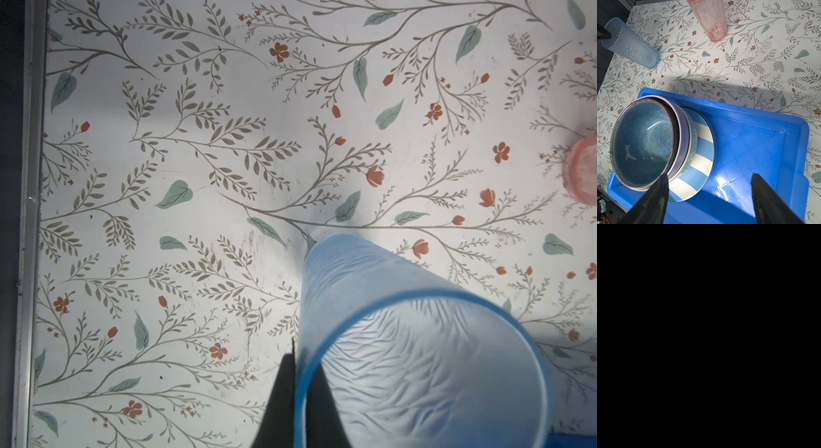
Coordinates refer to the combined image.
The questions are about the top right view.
Estimate the distance from the camera to the translucent blue tumbler at <631, 44>. Report lengths in cm. Just the number. 36.8
Which vertical adjustment, up or down in the camera picture, aims the jaws straight at the translucent blue tumbler at <631, 44>? up
What distance lies between the blue plastic bin at <761, 139> and the tips of the gripper? Report lengths in cm. Just the number. 22.4
Along the gripper's pointing direction, how far is the fingertip plane from the dark blue bowl at <642, 135>? Report lengths in cm. Just the number. 16.3
Which way is the dark blue bowl at <642, 135> from the fingertips, left or right, and how far? Report lengths in cm. Just the number. Positive means right. -14.7
What lateral offset separates the translucent blue tumbler at <631, 44> from the gripper's fingertips? Report lengths in cm. Just the number. Count right as positive. -22.8
